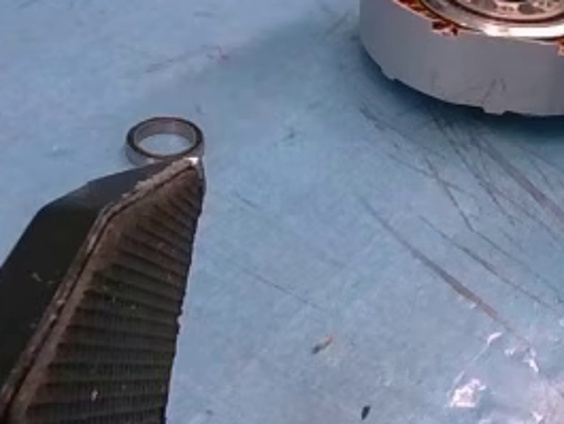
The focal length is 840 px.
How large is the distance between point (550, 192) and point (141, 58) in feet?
0.424

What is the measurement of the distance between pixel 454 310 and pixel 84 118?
11.4cm

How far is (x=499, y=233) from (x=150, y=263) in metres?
0.134

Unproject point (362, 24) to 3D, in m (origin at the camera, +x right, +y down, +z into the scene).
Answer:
(0.025, -0.058, 0.256)

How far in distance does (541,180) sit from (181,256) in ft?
0.480

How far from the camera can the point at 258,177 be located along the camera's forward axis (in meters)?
0.220

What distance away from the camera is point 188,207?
106 millimetres

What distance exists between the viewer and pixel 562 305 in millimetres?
189

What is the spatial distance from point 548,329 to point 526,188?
50mm

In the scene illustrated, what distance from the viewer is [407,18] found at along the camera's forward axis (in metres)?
0.232

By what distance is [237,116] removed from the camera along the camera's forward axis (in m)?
0.241

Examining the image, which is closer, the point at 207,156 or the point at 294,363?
the point at 294,363

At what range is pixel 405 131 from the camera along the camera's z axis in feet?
0.785

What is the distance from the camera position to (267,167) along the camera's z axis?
22.4cm

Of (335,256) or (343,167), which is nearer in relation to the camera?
(335,256)

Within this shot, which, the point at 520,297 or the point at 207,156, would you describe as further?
the point at 207,156

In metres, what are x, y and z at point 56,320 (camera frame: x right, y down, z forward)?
(-0.018, 0.009, 0.073)

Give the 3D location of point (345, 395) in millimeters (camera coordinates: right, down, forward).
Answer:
(13, 36, 171)

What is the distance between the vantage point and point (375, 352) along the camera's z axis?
0.586 ft

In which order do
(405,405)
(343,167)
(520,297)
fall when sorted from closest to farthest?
(405,405), (520,297), (343,167)

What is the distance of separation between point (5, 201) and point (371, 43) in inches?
4.39

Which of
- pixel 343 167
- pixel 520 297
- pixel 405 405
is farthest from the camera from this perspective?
pixel 343 167

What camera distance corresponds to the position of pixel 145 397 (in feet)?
0.303
